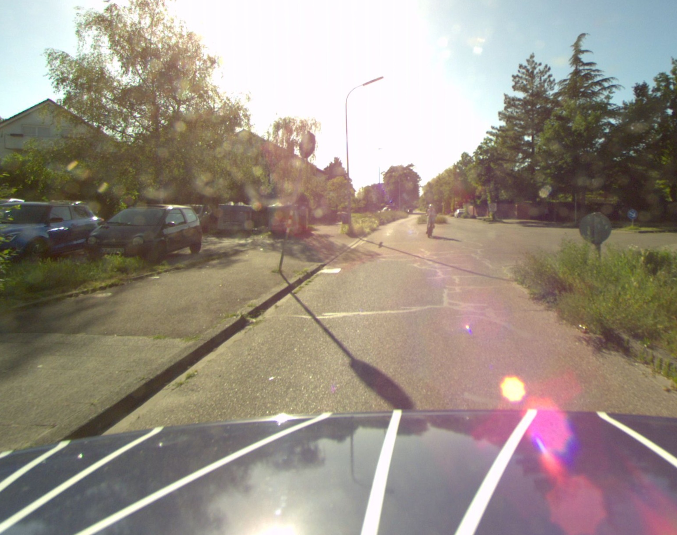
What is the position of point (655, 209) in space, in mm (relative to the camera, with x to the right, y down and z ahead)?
(29164, -5094, 32230)

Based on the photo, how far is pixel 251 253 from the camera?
14131 millimetres

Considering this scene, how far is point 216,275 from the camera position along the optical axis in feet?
32.1

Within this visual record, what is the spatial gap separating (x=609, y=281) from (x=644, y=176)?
117 ft

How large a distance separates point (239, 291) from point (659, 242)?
66.3ft

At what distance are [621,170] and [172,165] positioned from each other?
36262mm

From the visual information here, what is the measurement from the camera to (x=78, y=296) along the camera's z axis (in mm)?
7413

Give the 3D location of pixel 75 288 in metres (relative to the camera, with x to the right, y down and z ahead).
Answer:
(-4.30, 0.28, 7.57)

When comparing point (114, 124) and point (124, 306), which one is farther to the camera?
point (114, 124)

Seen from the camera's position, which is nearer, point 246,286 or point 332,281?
point 246,286

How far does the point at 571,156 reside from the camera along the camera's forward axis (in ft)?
97.9

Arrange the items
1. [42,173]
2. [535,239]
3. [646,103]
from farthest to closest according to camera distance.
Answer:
1. [646,103]
2. [42,173]
3. [535,239]

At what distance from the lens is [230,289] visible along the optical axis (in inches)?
324

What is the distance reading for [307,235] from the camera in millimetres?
21582

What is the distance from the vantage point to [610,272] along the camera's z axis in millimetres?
5076

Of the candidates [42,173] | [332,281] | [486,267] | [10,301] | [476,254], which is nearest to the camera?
[10,301]

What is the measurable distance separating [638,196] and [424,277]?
35.1m

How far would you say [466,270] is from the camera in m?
10.4

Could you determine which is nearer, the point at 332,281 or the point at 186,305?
the point at 186,305

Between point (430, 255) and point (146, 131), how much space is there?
17.1 meters

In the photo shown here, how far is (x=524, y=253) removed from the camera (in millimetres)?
13675

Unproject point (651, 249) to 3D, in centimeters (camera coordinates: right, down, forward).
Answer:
(1314, -65, 1495)

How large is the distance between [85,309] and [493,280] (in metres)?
7.60
